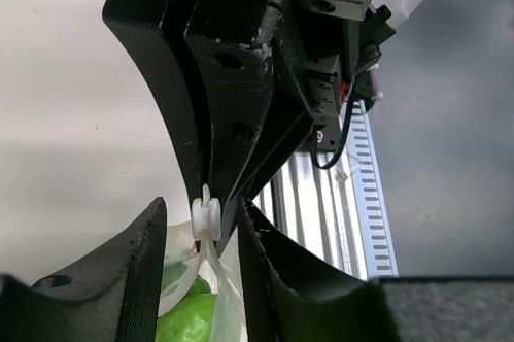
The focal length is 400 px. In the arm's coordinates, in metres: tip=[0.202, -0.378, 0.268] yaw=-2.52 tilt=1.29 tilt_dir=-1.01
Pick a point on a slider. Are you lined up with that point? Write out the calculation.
Slider: pixel (207, 217)
Spot straight below the gripper: (196, 200)
Error right in the picture ≈ 0.004 m
Error up in the picture ≈ -0.007 m
Picture right, in the arm's axes = (cos(yaw), sin(yaw)) = (cos(-2.52), sin(-2.52)) = (-0.813, -0.582)
Picture up, in the arm's axes = (-sin(yaw), cos(yaw)) = (0.582, -0.813)
Move = error right · picture right + error up · picture up = 0.004 · (-0.813, -0.582) + (-0.007) · (0.582, -0.813) = (-0.007, 0.003) m
Goal = tip + move = (0.202, -0.378) + (-0.007, 0.003) = (0.195, -0.375) m
Length of the move = √((-0.007)² + 0.003²) = 0.008 m
Lined up (within 0.02 m)? 0.008 < 0.02, so yes
